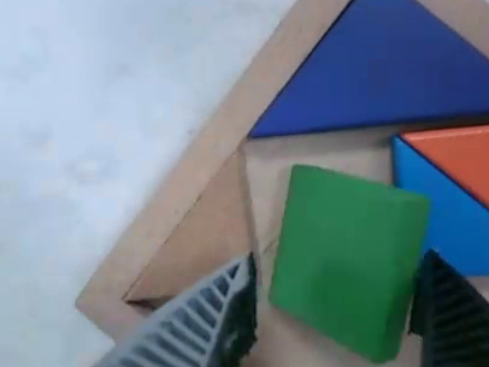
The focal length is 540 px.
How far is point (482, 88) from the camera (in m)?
0.120
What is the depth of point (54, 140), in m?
0.143
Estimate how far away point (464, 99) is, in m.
0.120
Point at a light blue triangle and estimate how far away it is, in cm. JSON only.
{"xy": [472, 238], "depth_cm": 12.2}
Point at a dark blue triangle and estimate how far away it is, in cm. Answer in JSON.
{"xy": [389, 64], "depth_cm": 12.2}
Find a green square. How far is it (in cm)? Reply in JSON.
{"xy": [352, 230], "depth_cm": 11.7}
